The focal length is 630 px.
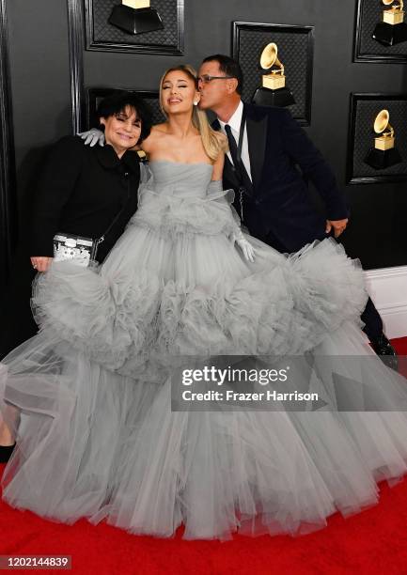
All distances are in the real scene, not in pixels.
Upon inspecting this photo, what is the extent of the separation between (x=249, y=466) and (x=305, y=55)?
2.57 m

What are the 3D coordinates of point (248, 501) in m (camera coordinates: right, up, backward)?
(0.17, -0.79, -2.35)

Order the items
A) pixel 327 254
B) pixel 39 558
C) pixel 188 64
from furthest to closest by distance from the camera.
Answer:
pixel 188 64
pixel 327 254
pixel 39 558

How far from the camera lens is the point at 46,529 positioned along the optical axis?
2.38 metres

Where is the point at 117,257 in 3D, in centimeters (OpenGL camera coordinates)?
(-37, 13, -274)

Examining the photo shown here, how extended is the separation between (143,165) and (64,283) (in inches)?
30.1

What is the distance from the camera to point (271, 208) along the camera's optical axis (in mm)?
3254

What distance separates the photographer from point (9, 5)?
308 centimetres

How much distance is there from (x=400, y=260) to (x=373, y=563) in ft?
9.03

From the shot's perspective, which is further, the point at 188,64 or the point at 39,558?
the point at 188,64

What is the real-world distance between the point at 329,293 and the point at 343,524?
91cm

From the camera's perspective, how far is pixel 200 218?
2.79 m

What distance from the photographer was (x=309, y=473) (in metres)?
2.39

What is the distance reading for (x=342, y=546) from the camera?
231cm

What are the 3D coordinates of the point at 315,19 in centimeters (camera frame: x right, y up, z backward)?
(68, 162, -383)

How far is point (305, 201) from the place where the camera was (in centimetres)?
337

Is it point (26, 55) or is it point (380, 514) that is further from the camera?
point (26, 55)

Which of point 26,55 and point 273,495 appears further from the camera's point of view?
point 26,55

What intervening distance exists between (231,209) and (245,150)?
39 centimetres

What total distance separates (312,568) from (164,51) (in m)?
2.65

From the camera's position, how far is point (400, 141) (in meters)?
4.29

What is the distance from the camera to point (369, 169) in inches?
166

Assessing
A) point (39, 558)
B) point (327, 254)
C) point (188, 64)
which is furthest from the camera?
point (188, 64)
